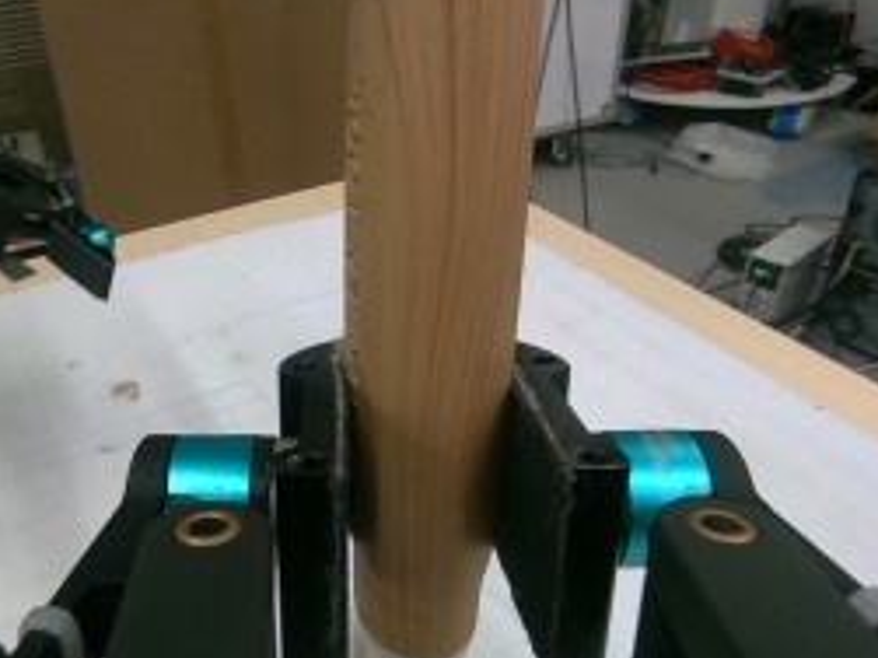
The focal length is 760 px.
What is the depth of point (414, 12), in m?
0.074
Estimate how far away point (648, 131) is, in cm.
270.9
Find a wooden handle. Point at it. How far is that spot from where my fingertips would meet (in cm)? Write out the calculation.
Where the fingertips would meet: at (400, 420), depth ≈ 11.2 cm
Wooden handle: at (445, 12), depth ≈ 7.3 cm
Ahead = object depth - fingertip depth = 7.3 - 11.2 = -3.9 cm
Right of the fingertips ≈ 0.1 cm
Down from the fingertips ≈ -4.2 cm
Straight-line distance = sqrt(ahead^2 + right^2 + down^2) = sqrt((-3.9)^2 + 0.1^2 + (-4.2)^2) = 5.7 cm
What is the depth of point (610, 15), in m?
2.304
